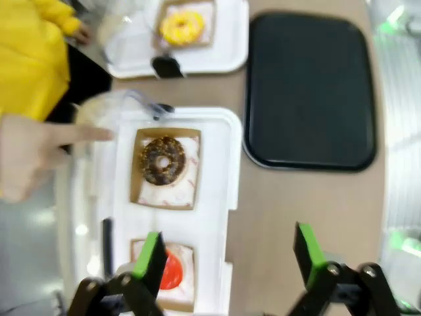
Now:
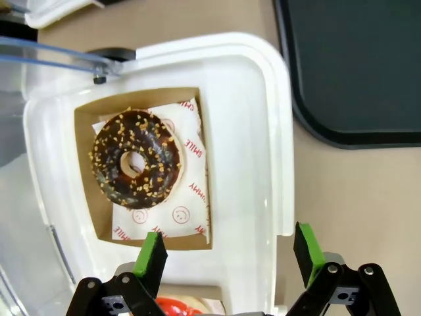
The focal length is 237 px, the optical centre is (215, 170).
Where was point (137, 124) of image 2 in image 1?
[169, 142]
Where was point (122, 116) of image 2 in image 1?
[162, 138]
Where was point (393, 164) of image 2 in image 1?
[303, 183]
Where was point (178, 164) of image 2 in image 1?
[184, 164]
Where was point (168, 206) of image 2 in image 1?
[174, 188]
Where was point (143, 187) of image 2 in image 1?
[165, 172]
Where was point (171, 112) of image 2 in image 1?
[186, 141]
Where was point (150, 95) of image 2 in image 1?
[178, 131]
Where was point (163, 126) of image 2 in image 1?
[181, 146]
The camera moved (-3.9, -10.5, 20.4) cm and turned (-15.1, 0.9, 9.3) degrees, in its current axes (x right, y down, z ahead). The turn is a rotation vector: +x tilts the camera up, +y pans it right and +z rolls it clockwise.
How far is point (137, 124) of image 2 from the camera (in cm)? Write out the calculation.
In image 1: (169, 142)
Lens distortion: small
With the camera's turn undone = (169, 142) rotated by (15.1, -0.9, -9.3) degrees = (152, 84)
Parallax in y = 84 - 124 = -40 px
Pixels from centre = 84 - 170 = -86 px
Depth = (focal length · move down - pixels from centre · move ahead) / parallax = (237 · (-10.5) - (-86) · 20.4) / (-40) = (-2488.5 - (-1754.4)) / (-40) = -734.1 / (-40) = 18.4 cm
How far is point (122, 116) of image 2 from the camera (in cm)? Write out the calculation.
In image 1: (162, 138)
Lens distortion: too large to triangulate
Estimated depth ≈ 19.7 cm
